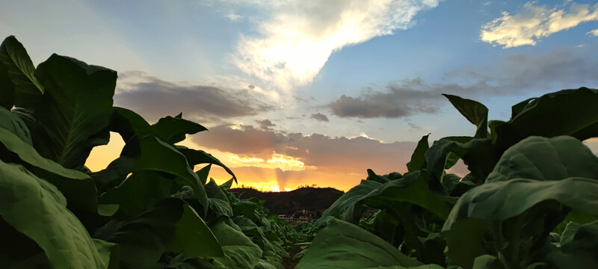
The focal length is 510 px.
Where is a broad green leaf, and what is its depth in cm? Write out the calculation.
Pixel: (149, 161)
Endpoints: (93, 173), (196, 175)
Apparent size = √((196 - 93)² + (175 - 173)²) = 103 px
Actual size ≈ 28.3 cm
Distance = focal length · actual size / apparent size = 510 · 28.3 / 103 = 140.1 cm
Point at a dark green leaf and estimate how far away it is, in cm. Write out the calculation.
Pixel: (72, 109)
Endpoints: (66, 167), (78, 61)
Apparent size = √((78 - 66)² + (167 - 61)²) = 107 px
Actual size ≈ 30.7 cm
Distance = focal length · actual size / apparent size = 510 · 30.7 / 107 = 146.3 cm
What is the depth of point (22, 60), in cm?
142.7
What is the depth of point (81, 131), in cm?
149.2
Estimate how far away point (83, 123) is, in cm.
148.3
